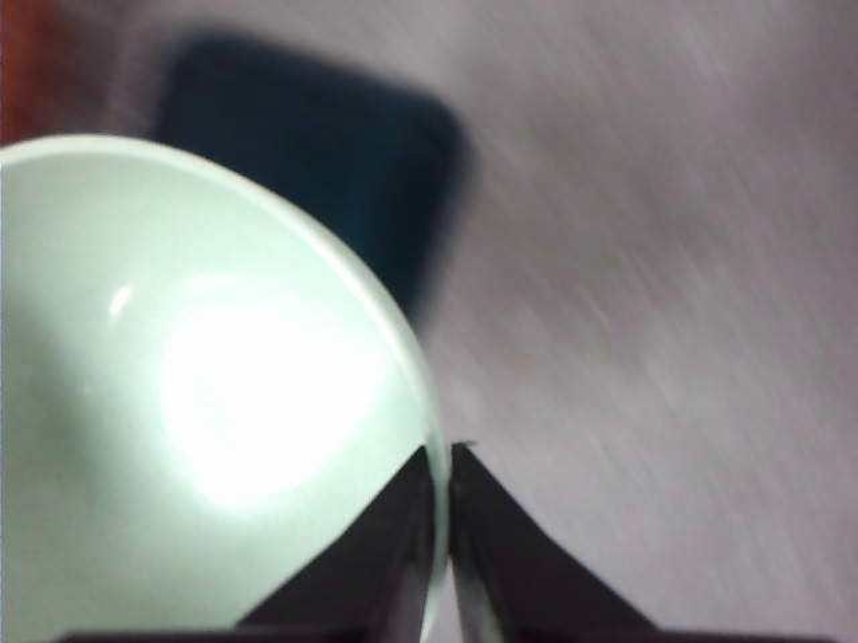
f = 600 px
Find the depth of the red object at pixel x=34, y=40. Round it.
29 centimetres

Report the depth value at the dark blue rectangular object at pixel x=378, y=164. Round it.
28 centimetres

